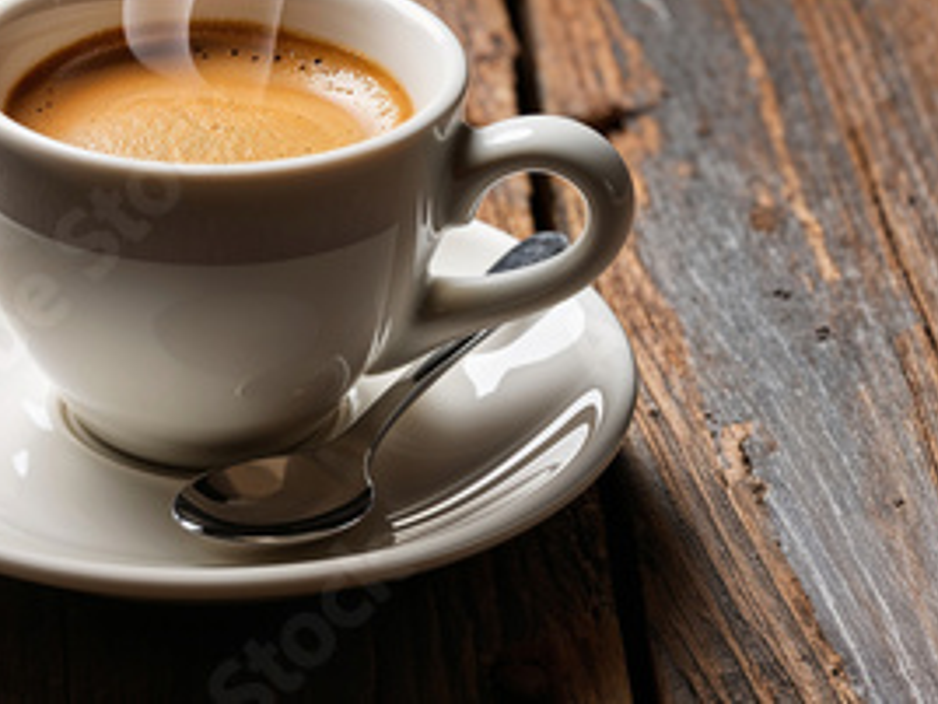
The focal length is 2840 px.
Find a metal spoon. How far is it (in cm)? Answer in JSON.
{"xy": [327, 464], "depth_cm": 46.0}
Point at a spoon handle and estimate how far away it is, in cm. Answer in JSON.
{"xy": [442, 352], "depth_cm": 49.2}
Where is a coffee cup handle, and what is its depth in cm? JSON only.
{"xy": [547, 274], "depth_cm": 46.1}
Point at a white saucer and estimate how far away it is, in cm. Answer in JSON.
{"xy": [106, 516], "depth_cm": 46.2}
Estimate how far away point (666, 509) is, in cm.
48.7
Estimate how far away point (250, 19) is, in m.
0.499
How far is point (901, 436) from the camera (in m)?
0.508
